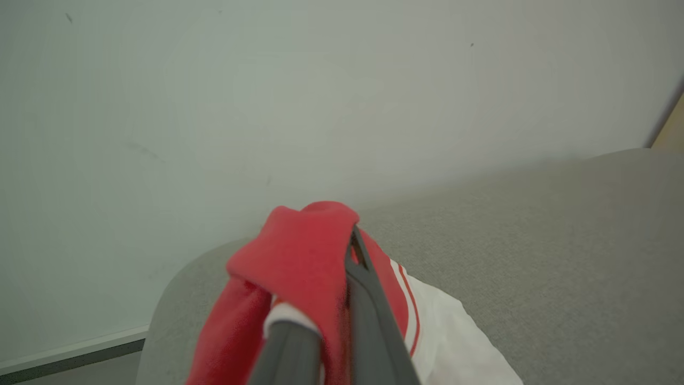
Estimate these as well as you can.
Query: How far does the spot at (486,32) lie from the point of view of this shot? A rough figure will do.
Result: about 381 mm
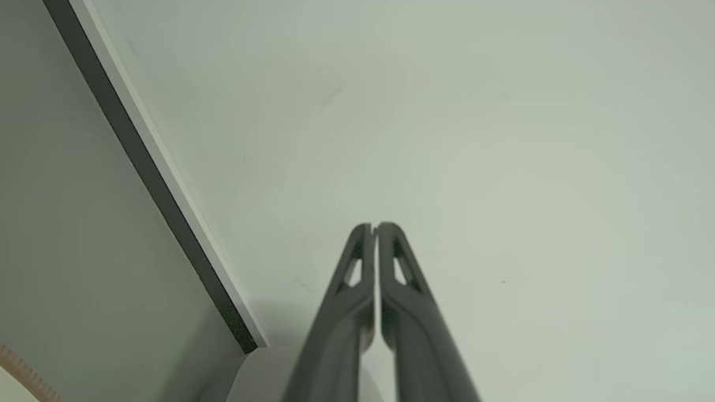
Query: How far does the spot at (458,20) lie from the point of view of this shot? A rough figure will do.
Result: about 489 mm
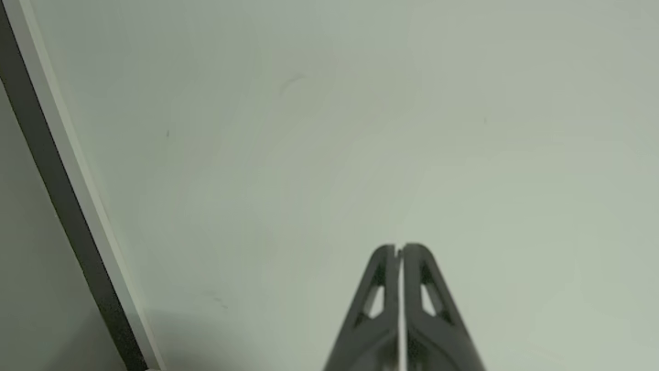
Query: How far does the spot at (160,52) lie from the point of view of this shot? A rough figure will do.
Result: about 568 mm
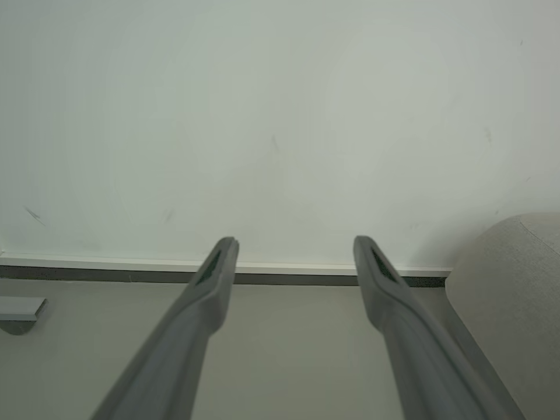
Query: How far does the spot at (300,38) lie from the point of view of this shot? A rough figure will do.
Result: about 445 mm
